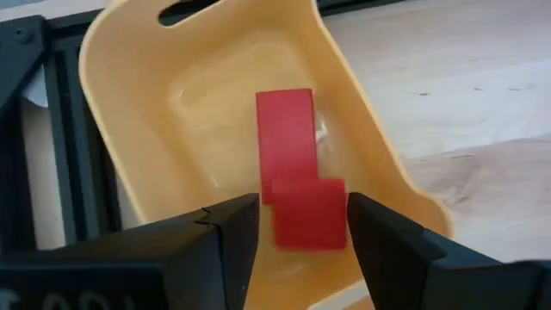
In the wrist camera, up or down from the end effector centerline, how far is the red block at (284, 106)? 30 mm up
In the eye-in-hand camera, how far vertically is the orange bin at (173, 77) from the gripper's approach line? 44 mm up
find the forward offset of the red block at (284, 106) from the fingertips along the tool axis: 52 mm
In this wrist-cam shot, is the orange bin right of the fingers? No
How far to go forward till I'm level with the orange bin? 68 mm
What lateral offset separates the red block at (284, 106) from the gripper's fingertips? 7 mm left
